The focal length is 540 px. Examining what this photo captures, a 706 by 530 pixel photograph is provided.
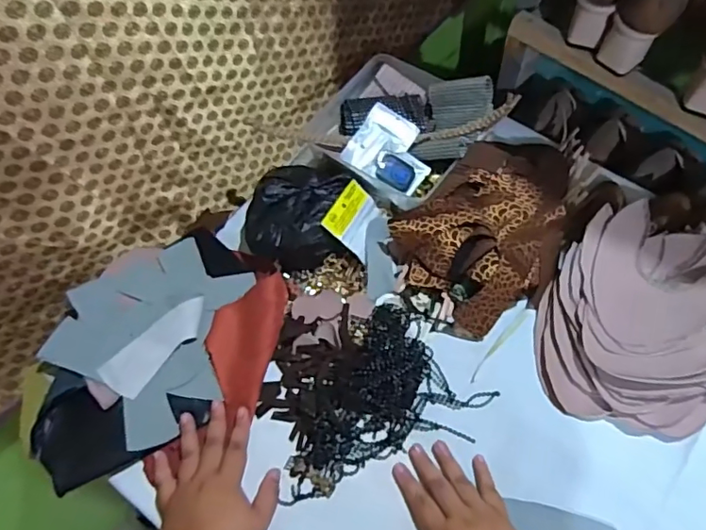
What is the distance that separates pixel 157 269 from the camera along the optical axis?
2.281ft

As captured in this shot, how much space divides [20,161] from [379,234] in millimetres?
385

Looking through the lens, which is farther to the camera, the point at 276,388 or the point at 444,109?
the point at 444,109

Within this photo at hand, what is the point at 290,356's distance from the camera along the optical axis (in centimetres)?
64.5

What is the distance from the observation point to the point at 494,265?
611mm

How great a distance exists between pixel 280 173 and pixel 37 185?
10.27 inches

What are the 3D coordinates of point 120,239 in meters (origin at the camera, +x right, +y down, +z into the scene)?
(-0.303, -0.035, 0.727)

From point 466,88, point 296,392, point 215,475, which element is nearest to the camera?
point 215,475

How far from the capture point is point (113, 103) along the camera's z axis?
0.590 m

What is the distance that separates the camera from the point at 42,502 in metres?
1.083

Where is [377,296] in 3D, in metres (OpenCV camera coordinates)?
(0.031, 0.038, 0.657)

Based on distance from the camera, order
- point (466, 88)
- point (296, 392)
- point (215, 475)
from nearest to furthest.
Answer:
1. point (215, 475)
2. point (296, 392)
3. point (466, 88)

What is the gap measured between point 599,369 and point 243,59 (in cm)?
56.8

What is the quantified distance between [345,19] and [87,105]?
39.2cm

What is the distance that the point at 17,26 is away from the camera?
47.1 cm

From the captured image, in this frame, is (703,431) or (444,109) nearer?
(703,431)

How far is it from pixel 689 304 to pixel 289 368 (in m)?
0.462

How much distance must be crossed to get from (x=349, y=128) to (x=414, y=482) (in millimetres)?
445

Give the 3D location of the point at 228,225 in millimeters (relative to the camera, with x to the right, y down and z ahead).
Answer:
(-165, -53, 733)

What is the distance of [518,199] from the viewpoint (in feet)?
2.091

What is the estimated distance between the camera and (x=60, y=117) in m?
0.554

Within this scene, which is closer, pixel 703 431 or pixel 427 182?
pixel 703 431

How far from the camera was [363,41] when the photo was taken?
0.848 metres
